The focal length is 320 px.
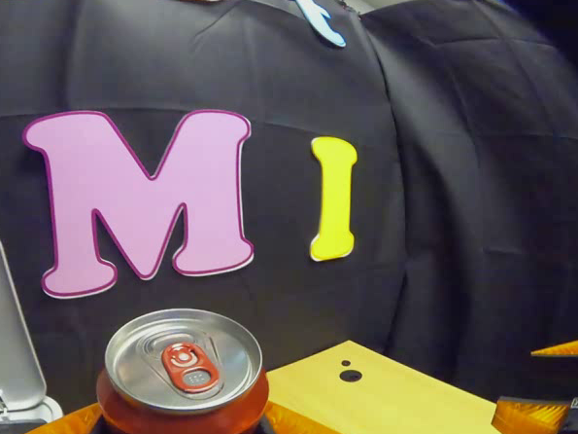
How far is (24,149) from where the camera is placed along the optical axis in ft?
1.023

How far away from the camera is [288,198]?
599mm

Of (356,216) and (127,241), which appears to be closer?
(127,241)

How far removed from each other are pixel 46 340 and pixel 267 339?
1.433 ft

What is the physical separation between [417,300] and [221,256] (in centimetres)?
67.6

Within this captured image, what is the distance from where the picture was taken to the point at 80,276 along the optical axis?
0.367m

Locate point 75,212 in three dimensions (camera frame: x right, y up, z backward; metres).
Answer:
(-0.294, 0.018, -0.362)

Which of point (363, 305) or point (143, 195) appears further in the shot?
point (363, 305)

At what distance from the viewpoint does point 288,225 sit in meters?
0.603

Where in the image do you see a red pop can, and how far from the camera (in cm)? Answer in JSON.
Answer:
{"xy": [181, 367], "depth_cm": 8.3}

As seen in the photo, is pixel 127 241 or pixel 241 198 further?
pixel 241 198

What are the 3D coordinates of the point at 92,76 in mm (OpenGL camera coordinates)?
(-270, 268, -370)

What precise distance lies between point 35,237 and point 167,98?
0.322 metres

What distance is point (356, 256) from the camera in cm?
74.1

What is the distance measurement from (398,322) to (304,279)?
1.560 ft

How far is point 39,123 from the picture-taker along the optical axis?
12.69 inches

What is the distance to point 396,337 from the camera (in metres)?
0.910

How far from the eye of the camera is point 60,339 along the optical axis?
34.8 centimetres
